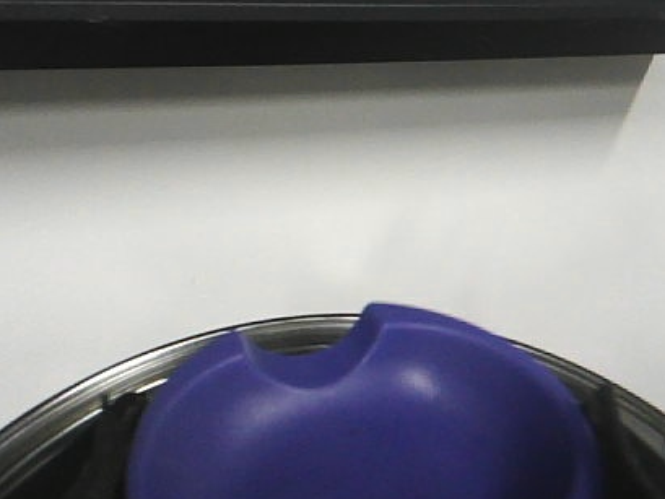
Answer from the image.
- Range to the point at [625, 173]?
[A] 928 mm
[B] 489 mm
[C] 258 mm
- B
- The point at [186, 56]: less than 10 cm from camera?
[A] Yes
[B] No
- B
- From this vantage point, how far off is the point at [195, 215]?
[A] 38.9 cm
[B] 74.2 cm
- A
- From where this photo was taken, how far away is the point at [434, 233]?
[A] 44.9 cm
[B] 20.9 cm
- A
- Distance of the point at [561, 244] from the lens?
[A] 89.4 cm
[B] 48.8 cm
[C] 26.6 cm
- B
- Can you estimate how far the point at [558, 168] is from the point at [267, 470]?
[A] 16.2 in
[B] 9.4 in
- A
